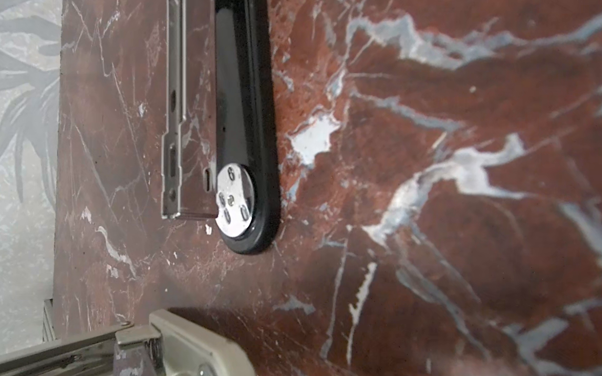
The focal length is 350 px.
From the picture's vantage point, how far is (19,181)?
55.0 centimetres

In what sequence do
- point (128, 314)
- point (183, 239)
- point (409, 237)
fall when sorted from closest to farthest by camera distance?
point (409, 237)
point (183, 239)
point (128, 314)

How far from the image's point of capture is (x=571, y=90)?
0.08 meters

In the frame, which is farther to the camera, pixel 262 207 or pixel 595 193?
pixel 262 207

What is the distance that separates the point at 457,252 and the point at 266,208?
0.07 meters

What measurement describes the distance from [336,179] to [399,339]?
0.05m

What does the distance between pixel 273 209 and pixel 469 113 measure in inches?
2.74

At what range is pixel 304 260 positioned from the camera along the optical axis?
12.8 centimetres

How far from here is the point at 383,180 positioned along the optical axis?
0.11 meters

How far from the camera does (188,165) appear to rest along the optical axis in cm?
12.3

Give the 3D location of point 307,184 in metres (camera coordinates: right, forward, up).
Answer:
(0.001, 0.129, 0.001)

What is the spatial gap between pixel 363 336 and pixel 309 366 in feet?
0.09

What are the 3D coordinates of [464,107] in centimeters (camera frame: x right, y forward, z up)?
(3.8, 9.4, 1.8)

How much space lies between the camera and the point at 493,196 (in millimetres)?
89

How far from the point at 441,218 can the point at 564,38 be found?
0.04 meters

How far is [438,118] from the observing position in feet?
0.32

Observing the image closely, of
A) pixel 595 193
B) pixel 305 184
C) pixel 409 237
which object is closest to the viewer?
pixel 595 193

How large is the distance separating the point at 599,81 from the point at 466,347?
5.8 cm

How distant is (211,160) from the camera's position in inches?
5.12

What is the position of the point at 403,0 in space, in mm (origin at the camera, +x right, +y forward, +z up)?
(27, 107, 48)

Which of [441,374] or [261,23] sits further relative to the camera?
[261,23]

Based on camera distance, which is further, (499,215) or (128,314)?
(128,314)

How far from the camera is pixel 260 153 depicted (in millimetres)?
137
